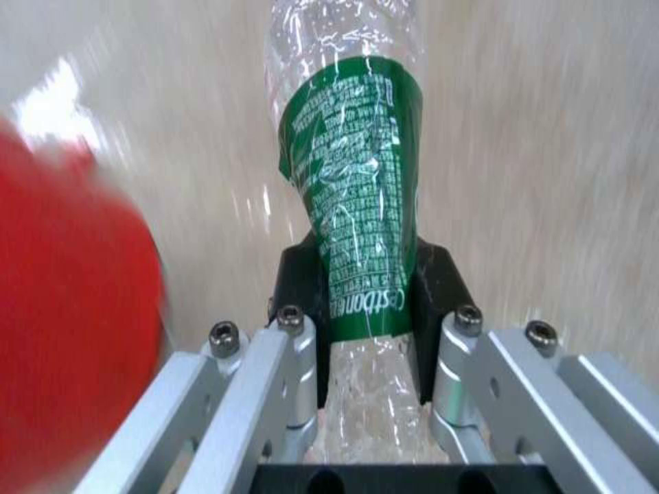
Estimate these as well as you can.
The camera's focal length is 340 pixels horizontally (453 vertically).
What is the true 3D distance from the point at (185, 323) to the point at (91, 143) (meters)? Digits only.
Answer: 0.323
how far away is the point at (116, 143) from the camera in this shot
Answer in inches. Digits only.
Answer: 20.6
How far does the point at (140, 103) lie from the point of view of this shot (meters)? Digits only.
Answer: 0.556
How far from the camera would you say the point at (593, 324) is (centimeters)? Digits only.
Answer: 33.4
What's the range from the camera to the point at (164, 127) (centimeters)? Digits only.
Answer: 52.1
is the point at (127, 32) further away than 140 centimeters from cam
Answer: No
